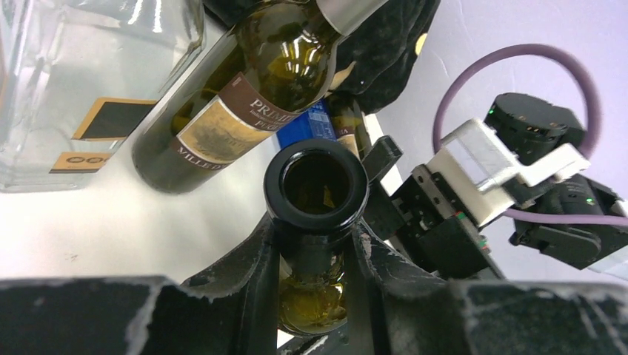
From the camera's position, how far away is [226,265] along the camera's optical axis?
8.0 cm

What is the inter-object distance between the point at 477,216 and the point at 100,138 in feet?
0.810

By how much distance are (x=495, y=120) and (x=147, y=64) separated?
0.239 m

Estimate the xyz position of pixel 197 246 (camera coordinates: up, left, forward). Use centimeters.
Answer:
(-6.6, 11.9, 31.1)

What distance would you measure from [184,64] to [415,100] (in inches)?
26.73

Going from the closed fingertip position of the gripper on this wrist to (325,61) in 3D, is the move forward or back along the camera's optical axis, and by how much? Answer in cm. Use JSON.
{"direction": "forward", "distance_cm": 5.2}

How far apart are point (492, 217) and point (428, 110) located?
0.574m

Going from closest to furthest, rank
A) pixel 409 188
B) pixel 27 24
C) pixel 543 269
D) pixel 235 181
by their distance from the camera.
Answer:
1. pixel 27 24
2. pixel 409 188
3. pixel 235 181
4. pixel 543 269

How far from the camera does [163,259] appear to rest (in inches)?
11.18

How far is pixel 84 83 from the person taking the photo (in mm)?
143

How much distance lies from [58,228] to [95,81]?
0.155 metres

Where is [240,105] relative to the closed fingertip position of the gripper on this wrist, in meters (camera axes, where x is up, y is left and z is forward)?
(0.066, 0.049, 0.057)

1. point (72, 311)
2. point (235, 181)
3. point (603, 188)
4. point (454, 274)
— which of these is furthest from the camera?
point (235, 181)

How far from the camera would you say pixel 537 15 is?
60.3cm

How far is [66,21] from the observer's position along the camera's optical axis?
0.113 meters

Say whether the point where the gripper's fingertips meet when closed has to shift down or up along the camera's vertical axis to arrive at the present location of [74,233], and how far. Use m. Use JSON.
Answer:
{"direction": "down", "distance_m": 0.023}

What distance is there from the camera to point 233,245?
1.120ft

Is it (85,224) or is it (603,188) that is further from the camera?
(603,188)

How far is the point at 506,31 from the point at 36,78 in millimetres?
747

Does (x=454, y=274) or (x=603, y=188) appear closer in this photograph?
(x=454, y=274)

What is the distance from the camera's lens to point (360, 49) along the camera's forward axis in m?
0.473

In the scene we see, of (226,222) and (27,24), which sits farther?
(226,222)

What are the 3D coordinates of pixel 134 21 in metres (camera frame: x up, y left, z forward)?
(0.062, 0.072, 0.124)

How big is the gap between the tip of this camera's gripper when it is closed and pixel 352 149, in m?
0.334

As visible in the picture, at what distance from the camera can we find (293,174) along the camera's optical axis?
9.3 cm

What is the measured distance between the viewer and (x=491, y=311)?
32mm

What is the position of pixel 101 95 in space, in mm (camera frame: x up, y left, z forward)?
(41, 106, 154)
